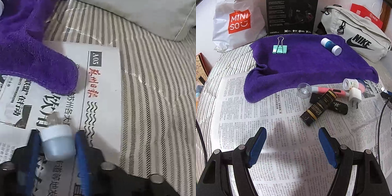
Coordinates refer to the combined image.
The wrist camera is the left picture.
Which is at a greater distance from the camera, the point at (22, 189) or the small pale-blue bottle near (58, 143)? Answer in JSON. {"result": "small pale-blue bottle near (58, 143)"}
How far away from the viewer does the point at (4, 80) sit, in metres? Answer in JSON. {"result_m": 0.144}
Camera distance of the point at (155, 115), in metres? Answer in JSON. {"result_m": 0.155}
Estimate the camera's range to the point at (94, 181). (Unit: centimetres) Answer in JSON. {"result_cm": 7.4}
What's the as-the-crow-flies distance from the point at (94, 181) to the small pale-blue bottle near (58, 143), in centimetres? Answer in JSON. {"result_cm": 4.1}
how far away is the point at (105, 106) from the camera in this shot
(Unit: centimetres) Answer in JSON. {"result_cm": 14.4}
